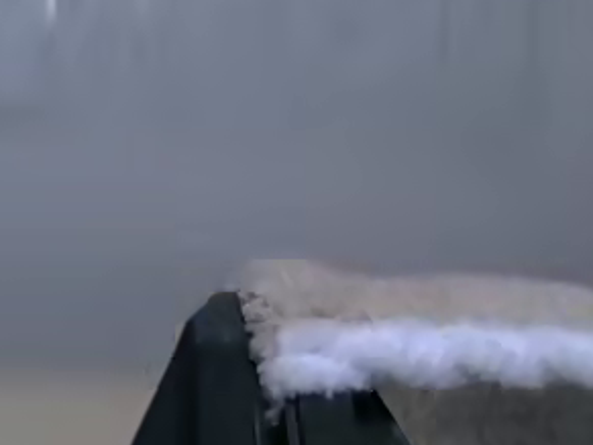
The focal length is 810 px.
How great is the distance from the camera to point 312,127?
30.66 inches

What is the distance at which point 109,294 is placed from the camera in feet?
2.521

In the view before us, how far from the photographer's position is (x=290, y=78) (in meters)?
0.765

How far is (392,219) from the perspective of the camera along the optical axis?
32.03 inches

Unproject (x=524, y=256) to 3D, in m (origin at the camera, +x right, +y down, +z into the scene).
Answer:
(0.227, 0.036, 0.853)

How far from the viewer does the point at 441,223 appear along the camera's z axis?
826mm

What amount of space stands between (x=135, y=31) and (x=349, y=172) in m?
0.245

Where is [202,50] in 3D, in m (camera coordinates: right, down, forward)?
(-0.088, -0.159, 0.743)

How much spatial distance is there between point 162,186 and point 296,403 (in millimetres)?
680

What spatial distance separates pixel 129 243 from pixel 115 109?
0.130m

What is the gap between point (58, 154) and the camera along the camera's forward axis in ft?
2.403

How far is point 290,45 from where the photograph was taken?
759 millimetres

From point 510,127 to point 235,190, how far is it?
0.277m

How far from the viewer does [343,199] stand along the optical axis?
79.9cm

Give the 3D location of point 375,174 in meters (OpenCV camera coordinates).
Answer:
(0.075, -0.045, 0.801)

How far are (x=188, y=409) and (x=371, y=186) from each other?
720mm

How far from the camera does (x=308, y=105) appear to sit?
77.4 cm
